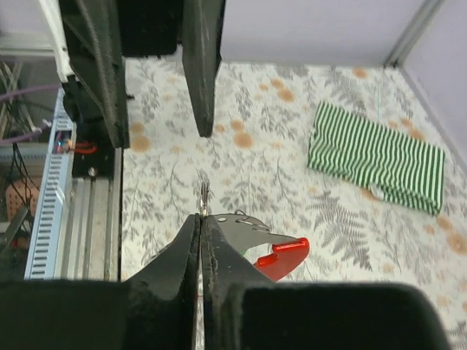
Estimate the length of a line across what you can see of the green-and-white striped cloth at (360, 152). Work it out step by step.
Physical size ≈ 26.6 cm
Endpoints: (313, 134), (443, 186)
Apparent size = √((443 - 313)² + (186 - 134)²) = 140 px
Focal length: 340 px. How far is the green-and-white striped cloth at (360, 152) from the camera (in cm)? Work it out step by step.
Depth = focal length × physical size / apparent size = 340 × 26.6 / 140 = 64.6 cm
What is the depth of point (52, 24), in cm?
45.9
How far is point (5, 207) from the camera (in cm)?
53.8
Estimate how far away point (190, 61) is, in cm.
15.4
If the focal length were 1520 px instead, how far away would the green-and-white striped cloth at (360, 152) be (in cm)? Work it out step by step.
Depth = focal length × physical size / apparent size = 1520 × 26.6 / 140 = 288.8 cm
